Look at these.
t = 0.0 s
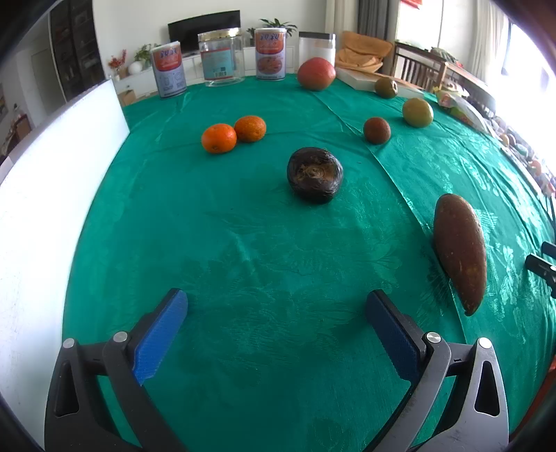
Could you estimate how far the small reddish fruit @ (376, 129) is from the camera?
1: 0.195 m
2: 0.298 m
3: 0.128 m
1

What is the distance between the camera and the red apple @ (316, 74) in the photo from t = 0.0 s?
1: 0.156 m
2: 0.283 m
2

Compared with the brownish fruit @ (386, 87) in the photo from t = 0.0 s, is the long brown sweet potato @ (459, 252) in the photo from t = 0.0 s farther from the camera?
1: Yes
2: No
2

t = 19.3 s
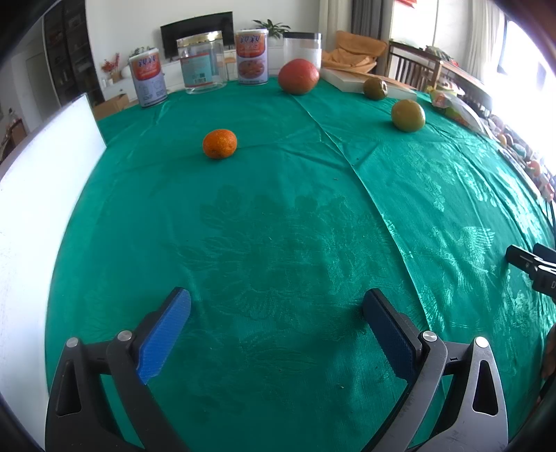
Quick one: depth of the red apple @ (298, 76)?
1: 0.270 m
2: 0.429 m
1

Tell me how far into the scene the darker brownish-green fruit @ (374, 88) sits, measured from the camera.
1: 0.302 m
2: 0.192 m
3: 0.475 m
1

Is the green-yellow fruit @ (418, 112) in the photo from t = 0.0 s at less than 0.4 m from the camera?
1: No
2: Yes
2

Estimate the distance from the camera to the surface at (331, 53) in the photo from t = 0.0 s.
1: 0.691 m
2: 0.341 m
2

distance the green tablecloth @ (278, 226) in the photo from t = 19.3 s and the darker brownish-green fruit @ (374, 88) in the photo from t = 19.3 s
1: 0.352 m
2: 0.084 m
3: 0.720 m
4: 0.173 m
1

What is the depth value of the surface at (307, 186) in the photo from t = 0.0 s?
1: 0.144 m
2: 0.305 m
1

